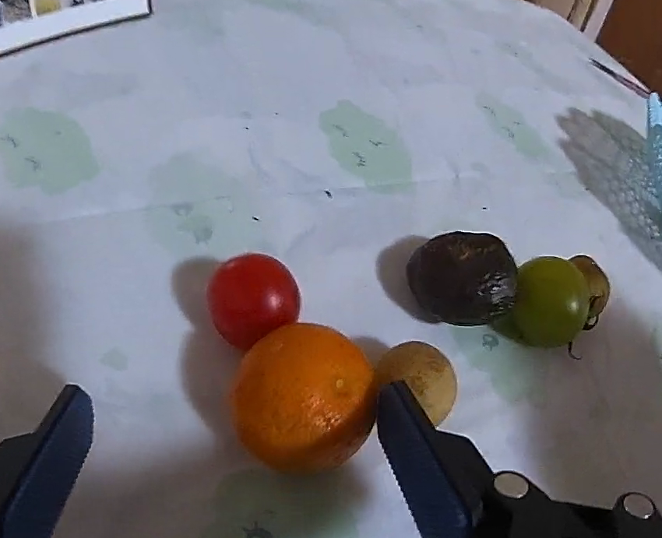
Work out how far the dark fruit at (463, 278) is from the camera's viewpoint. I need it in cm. 15.9 cm
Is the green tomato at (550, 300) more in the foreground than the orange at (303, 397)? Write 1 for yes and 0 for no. 0
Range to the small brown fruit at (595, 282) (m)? 0.179 m
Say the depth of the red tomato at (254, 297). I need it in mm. 131 mm
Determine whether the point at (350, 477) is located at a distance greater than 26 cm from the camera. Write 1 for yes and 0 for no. 0
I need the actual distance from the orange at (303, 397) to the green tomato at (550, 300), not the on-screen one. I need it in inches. 4.0 in
